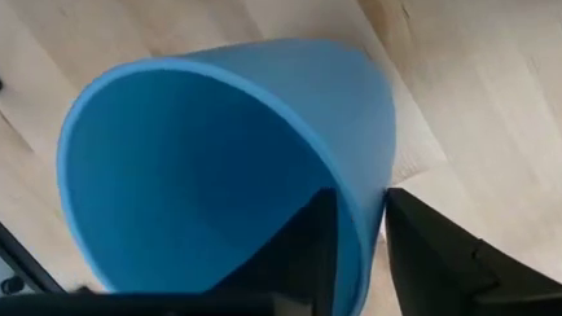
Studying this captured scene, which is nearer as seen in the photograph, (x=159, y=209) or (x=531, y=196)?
(x=159, y=209)

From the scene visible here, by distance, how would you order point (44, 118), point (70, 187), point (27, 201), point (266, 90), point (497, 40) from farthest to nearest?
1. point (27, 201)
2. point (44, 118)
3. point (497, 40)
4. point (70, 187)
5. point (266, 90)

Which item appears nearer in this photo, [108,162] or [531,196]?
[108,162]

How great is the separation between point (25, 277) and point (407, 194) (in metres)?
0.263

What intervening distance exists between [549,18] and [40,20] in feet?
0.728

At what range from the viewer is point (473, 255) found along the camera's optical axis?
67 millimetres

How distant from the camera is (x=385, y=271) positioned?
0.708ft

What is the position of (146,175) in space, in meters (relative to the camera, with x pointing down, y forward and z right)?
(0.005, 0.127, -0.038)

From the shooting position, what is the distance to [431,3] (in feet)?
0.515

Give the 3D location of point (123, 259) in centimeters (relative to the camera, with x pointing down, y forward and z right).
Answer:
(2.6, 11.5, -4.0)

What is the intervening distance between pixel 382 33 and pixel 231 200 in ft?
0.295

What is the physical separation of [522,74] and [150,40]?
0.162 meters

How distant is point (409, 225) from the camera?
87mm

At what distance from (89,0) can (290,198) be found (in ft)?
0.418

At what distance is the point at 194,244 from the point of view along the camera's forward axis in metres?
0.133

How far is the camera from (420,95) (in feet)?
0.569

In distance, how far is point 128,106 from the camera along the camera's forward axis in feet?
0.377

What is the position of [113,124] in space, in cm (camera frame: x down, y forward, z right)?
(-0.9, 11.2, -4.2)

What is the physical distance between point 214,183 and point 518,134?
0.128 m

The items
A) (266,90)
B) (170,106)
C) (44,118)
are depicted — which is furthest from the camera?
(44,118)

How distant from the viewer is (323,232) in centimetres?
8.0

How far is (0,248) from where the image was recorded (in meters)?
0.271

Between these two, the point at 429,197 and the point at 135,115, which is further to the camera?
the point at 429,197
